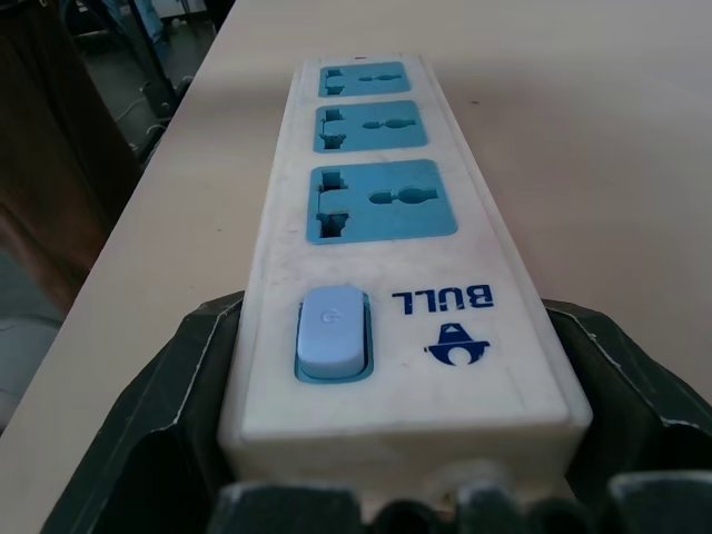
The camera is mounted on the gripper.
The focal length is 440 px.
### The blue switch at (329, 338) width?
10 mm

